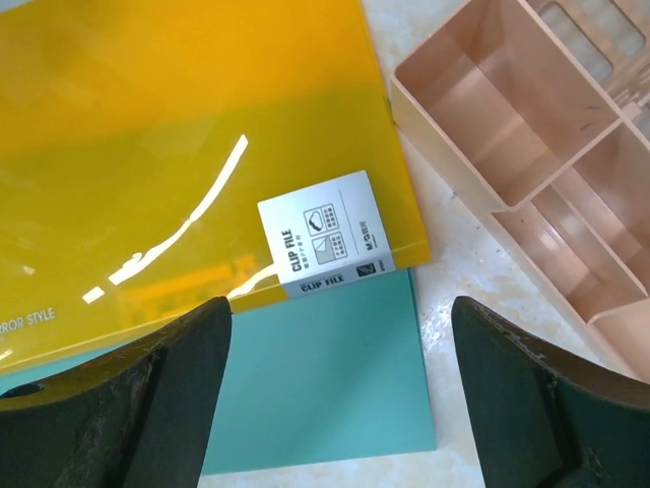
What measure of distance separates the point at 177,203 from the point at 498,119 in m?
0.21

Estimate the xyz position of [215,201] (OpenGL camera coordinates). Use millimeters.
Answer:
(-71, 28, -294)

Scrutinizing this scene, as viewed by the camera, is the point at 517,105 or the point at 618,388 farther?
the point at 517,105

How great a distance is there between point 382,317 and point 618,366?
0.14 metres

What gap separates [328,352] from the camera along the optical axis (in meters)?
0.28

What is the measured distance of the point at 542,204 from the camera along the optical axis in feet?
0.85

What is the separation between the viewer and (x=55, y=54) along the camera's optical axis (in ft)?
1.03

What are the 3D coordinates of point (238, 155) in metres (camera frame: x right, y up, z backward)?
(-0.056, 0.058, -0.292)

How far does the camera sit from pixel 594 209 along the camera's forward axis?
25.2 cm

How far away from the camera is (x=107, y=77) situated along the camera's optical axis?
0.31 meters

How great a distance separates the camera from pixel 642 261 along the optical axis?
0.23m

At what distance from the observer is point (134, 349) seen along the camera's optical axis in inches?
3.96

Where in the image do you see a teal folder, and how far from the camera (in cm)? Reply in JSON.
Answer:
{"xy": [328, 386], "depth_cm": 28.5}

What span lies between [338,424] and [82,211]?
0.23 m

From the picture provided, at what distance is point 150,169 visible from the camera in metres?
0.30

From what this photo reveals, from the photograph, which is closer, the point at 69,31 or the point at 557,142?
the point at 557,142

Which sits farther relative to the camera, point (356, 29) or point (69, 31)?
point (69, 31)

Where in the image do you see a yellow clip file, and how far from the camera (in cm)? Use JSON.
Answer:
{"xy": [155, 153], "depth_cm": 30.3}

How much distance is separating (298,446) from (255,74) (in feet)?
0.81

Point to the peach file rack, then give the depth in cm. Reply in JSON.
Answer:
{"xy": [612, 183], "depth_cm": 22.5}
